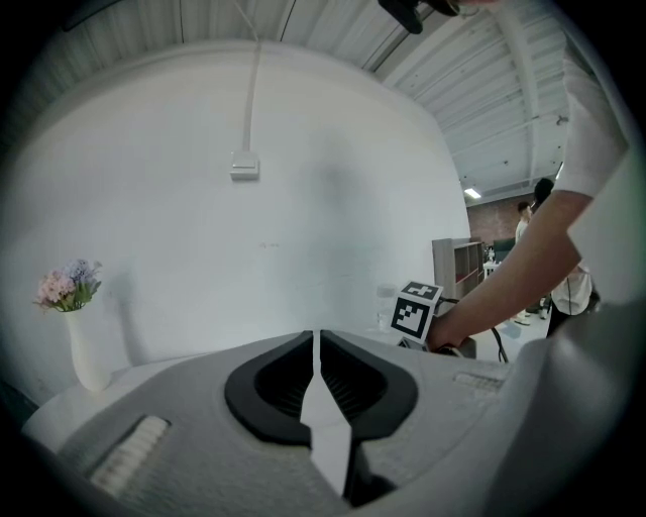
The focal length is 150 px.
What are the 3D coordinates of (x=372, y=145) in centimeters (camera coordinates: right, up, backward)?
(28.2, 58.3, -67.9)

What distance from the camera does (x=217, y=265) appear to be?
40.8 cm

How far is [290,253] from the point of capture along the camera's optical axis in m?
0.495

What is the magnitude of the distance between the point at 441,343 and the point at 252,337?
0.491 metres

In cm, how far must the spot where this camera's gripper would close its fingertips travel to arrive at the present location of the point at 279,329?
42.5

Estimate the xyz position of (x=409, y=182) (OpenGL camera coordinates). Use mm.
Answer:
(531, 439, -776)

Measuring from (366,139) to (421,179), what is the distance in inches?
18.56

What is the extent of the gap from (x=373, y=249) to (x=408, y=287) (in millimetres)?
415

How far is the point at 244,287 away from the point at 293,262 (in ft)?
0.566

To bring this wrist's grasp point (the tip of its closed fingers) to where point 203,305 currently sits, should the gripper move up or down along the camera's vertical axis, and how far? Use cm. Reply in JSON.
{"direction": "down", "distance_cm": 9.5}

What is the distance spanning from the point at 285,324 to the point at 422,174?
119.8 centimetres

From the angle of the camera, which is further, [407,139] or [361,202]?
[407,139]

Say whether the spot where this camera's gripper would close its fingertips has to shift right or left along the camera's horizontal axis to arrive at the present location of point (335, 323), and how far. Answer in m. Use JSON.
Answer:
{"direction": "right", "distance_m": 0.053}

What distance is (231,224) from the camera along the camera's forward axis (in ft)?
1.404

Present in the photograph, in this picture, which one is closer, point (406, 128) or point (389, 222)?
point (389, 222)

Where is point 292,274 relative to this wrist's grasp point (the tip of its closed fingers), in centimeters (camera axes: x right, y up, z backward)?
(-9.8, -0.5, -38.5)

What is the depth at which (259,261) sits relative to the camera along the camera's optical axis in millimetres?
457

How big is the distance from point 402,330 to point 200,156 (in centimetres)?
72.4

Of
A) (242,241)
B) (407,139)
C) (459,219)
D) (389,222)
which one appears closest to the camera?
(242,241)

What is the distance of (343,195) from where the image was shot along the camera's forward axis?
586mm

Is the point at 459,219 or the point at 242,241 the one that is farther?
the point at 459,219

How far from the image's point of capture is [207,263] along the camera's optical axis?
39.6 cm

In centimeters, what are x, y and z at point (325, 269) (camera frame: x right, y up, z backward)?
(2.1, -4.6, -54.1)

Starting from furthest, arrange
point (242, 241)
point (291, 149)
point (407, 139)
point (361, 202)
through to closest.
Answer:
point (407, 139)
point (361, 202)
point (291, 149)
point (242, 241)

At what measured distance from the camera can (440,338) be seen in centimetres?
18.5

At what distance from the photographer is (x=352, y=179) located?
24.03 inches

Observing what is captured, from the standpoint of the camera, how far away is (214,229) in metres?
0.408
